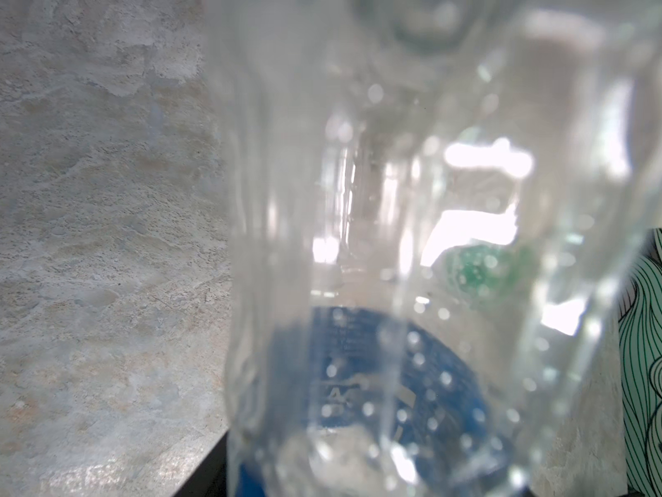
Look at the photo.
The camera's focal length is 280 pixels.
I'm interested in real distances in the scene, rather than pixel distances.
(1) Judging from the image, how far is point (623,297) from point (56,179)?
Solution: 103.1 centimeters
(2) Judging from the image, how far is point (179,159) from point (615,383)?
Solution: 86.4 centimeters
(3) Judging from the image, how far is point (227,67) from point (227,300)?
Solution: 20.3 centimeters
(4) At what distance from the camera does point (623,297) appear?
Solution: 64.1 centimeters
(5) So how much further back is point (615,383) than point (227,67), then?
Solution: 27.6 centimeters
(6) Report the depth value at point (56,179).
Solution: 21.4 centimeters
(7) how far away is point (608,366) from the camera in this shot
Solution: 54.2 centimeters
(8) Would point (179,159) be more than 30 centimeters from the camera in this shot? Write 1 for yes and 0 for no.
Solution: 0
